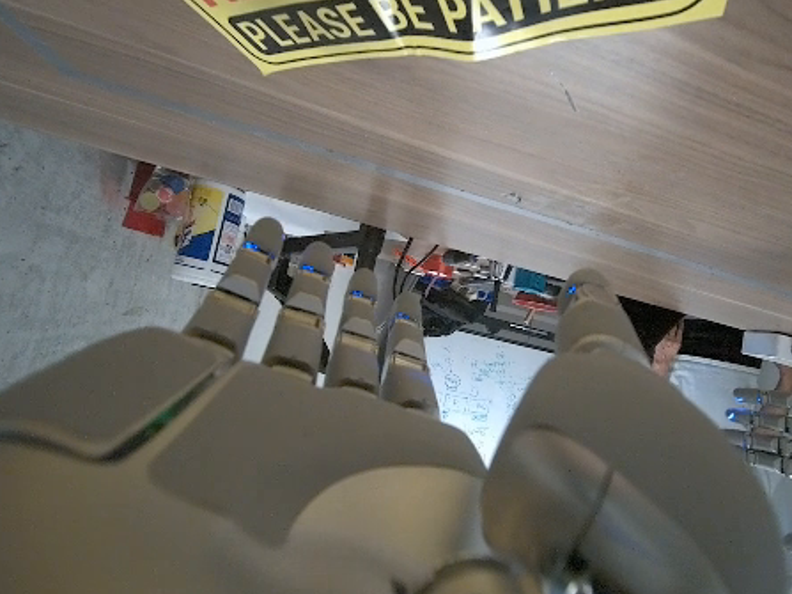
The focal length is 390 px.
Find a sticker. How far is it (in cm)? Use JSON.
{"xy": [305, 15], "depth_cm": 21.2}
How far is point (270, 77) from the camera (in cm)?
28.1
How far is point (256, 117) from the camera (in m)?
0.355
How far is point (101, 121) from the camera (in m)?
0.454
